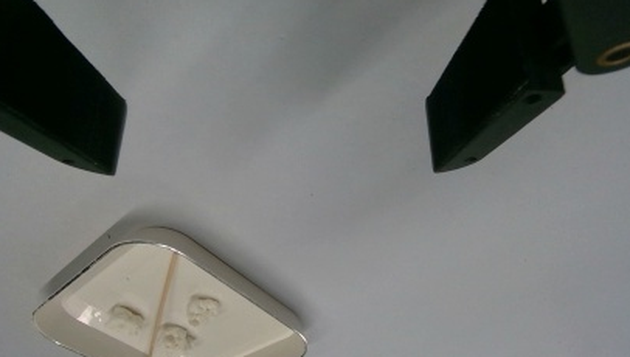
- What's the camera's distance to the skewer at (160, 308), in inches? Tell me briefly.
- Roughly 9.4 inches.
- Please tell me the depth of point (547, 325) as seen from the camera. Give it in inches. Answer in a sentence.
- It's roughly 9.5 inches from the lens.
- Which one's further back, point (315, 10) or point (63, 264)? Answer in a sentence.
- That's point (63, 264).
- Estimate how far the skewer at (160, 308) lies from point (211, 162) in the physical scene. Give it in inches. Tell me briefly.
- Around 5.3 inches, point to point.
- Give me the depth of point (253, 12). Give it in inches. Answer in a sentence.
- The camera is 5.1 inches from point (253, 12).
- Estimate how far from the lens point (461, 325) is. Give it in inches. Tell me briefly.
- Somewhere near 9.6 inches.
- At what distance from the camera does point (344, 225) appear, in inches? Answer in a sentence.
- It's 7.5 inches away.
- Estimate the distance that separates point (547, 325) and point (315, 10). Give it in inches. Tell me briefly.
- Around 10.3 inches, point to point.
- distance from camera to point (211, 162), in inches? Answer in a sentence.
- Its depth is about 6.7 inches.
